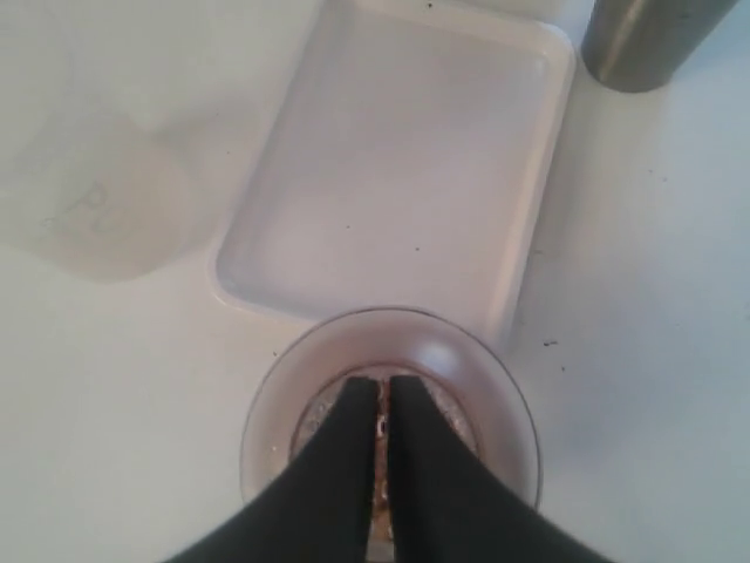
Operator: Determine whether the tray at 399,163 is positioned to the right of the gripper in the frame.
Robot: yes
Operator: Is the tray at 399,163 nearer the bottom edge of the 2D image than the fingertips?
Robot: no
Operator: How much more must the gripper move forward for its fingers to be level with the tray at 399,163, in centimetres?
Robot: 25.8
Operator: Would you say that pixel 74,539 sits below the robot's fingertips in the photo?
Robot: yes
